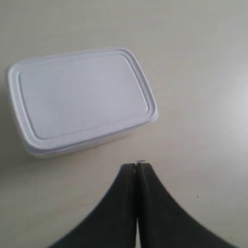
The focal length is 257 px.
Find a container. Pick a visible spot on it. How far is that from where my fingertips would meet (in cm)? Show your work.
Where the fingertips would meet: at (137, 182), depth ≈ 12.0 cm
Container: at (79, 100), depth ≈ 34.1 cm
Ahead = object depth − fingertip depth = 34.1 − 12.0 = 22.1 cm
Right of the fingertips ≈ -7.3 cm
Down from the fingertips ≈ -5.0 cm
Straight-line distance = √(ahead² + right² + down²) = √(22.1² + (-7.3)² + (-5.0)²) = 23.8 cm
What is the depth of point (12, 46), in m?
0.414
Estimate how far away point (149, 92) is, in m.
0.380
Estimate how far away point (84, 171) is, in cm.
36.7
